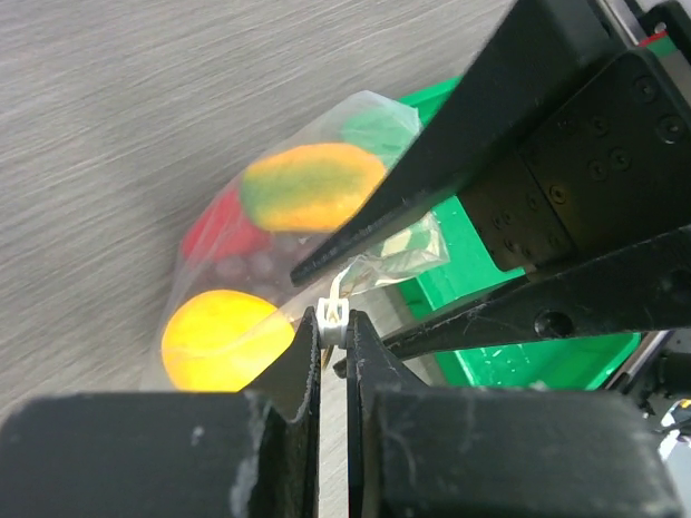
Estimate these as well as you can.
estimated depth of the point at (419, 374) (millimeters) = 457
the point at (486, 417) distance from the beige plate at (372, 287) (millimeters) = No beige plate visible
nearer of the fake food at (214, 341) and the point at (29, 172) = fake food at (214, 341)
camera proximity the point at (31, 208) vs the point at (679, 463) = point at (31, 208)
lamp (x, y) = Not found
